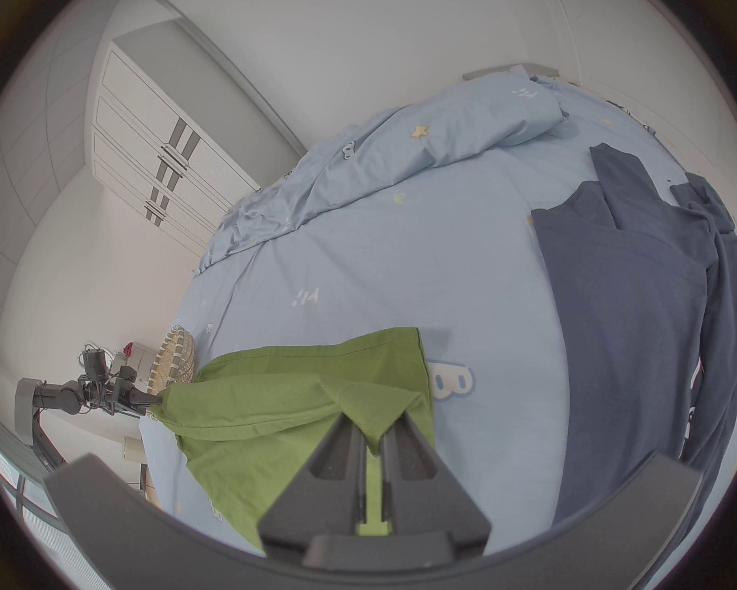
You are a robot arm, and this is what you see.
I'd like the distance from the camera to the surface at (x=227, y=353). 36.3 cm
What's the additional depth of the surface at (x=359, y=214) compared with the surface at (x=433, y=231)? 10.9 cm
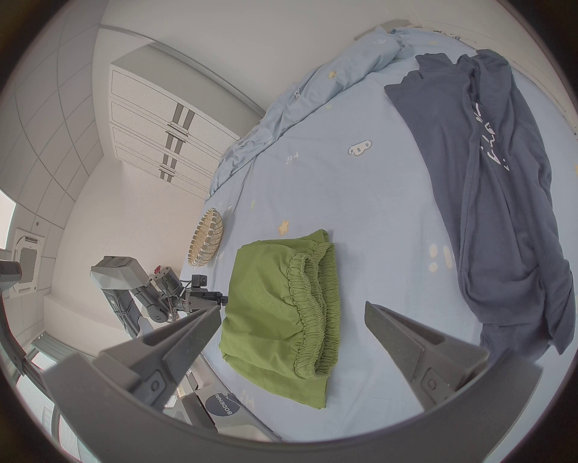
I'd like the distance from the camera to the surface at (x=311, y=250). 23.3 cm
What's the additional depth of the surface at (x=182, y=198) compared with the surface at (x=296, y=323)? 207.7 cm
